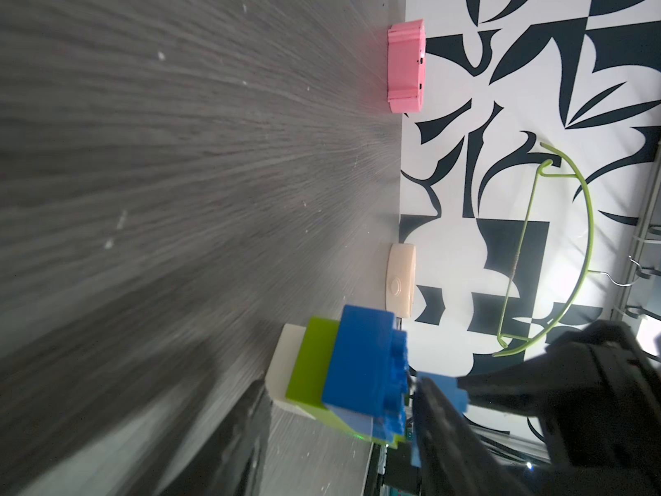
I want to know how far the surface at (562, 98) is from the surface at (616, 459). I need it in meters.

0.563 meters

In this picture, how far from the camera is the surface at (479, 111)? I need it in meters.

0.525 meters

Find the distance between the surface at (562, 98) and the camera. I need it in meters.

0.474 meters

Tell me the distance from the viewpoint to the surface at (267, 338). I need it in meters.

0.126 meters

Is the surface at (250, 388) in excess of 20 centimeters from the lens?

no

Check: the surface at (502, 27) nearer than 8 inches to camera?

no

